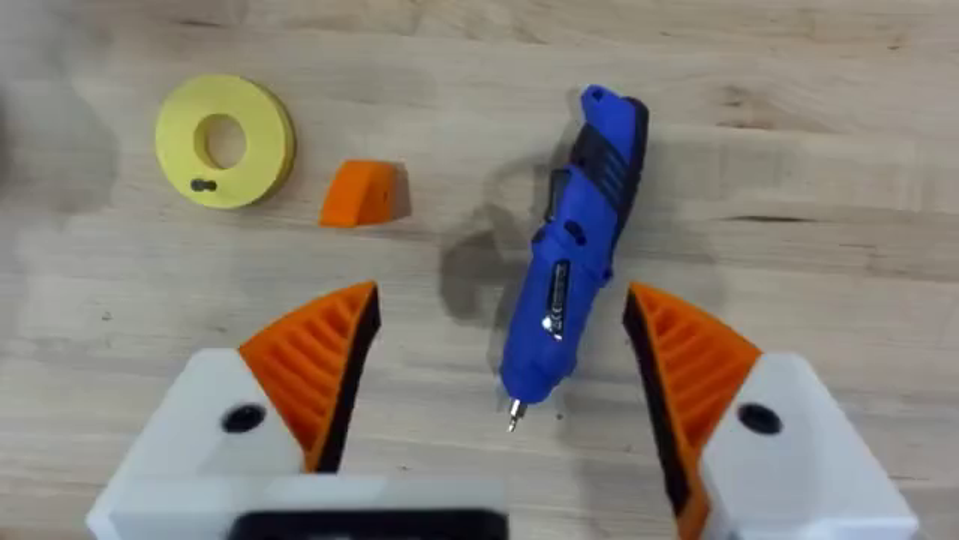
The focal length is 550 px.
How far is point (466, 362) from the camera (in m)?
0.393
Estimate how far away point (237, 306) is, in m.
0.397
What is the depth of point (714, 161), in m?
0.368
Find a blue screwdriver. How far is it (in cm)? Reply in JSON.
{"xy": [577, 270], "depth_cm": 33.9}
